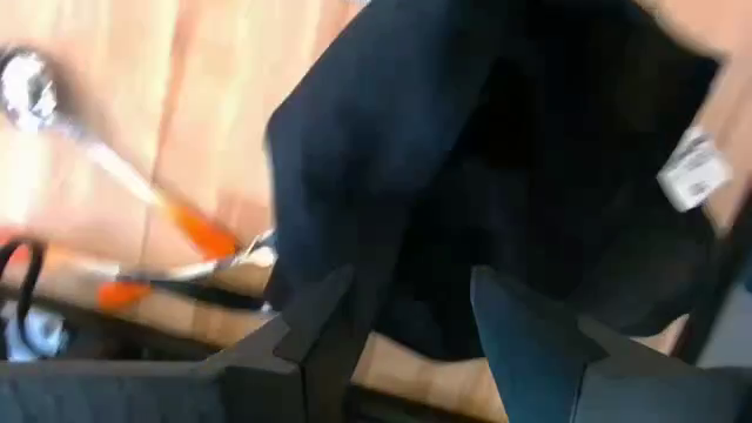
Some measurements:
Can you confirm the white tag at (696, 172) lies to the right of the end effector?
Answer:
Yes.
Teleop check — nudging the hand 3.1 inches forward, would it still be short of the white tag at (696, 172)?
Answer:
Yes.
